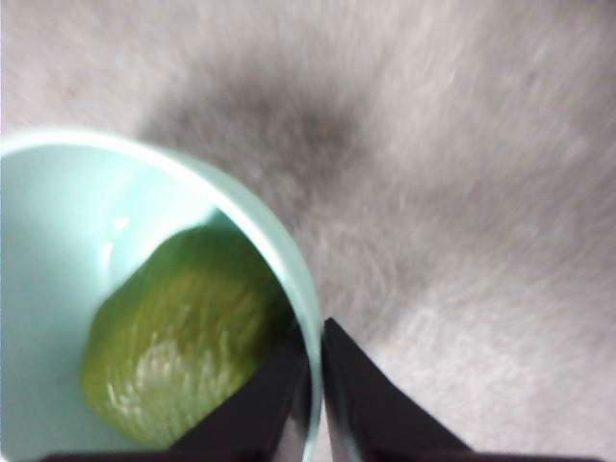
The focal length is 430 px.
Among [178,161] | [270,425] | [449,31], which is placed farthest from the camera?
[449,31]

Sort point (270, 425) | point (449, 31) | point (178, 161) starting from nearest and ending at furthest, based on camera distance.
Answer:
point (270, 425) → point (178, 161) → point (449, 31)

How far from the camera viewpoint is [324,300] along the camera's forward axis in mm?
163

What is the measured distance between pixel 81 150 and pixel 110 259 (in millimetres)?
42

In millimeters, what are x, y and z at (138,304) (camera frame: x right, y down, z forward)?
(-49, 20, 119)

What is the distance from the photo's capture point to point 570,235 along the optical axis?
143mm

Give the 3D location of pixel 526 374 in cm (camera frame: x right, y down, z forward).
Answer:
(7.4, 5.1, 15.4)

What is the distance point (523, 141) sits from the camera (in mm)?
140

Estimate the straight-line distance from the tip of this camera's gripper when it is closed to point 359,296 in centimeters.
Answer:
4.0

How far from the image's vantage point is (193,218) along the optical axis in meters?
0.145

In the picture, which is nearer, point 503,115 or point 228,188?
point 228,188

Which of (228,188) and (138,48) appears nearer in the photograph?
(228,188)

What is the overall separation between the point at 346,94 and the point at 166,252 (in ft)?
0.256

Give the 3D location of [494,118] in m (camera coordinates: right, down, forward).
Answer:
(0.057, -0.036, 0.140)

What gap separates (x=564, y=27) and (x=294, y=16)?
0.084m

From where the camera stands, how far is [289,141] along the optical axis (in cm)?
15.4

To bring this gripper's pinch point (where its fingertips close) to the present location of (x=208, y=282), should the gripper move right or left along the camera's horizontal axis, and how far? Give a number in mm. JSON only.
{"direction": "left", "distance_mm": 30}

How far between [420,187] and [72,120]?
0.436 feet

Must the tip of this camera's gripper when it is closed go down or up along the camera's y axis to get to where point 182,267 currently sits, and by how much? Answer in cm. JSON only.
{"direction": "up", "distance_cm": 1.9}

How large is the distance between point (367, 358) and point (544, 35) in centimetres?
11.2

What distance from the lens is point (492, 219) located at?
5.77 inches

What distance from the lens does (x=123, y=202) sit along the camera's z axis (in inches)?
5.68

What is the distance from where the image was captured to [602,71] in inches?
5.20

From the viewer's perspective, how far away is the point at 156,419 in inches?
4.47

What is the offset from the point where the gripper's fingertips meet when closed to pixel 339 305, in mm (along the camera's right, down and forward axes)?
(8, -1, 39)

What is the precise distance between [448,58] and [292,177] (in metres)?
0.064

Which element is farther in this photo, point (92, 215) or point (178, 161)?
point (92, 215)
